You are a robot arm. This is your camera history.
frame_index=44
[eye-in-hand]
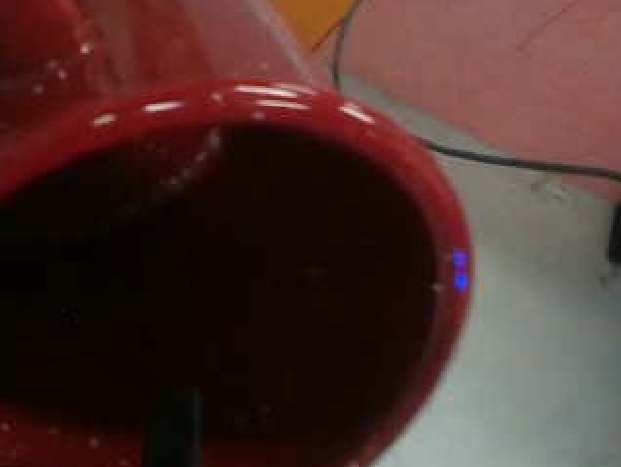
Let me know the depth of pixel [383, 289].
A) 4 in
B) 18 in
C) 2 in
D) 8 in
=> D
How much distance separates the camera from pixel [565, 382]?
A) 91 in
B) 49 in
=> B
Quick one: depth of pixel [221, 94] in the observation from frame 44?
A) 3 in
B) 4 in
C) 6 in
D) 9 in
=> C
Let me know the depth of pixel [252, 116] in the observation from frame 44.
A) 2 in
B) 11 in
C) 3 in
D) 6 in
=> D
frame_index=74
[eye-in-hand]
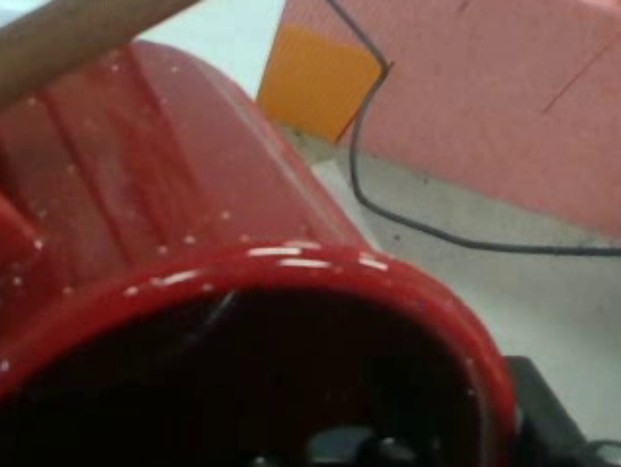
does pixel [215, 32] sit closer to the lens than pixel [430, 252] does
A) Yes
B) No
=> A
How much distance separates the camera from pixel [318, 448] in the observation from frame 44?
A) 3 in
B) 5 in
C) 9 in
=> C
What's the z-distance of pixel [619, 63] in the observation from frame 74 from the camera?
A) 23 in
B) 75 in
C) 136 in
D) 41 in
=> D
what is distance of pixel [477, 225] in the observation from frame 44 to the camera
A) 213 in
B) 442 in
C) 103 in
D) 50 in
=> D
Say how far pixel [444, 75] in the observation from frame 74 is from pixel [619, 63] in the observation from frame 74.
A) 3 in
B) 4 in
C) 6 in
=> C
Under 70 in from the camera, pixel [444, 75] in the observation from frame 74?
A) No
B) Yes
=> B
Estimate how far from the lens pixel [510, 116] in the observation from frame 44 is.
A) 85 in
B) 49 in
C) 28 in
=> B
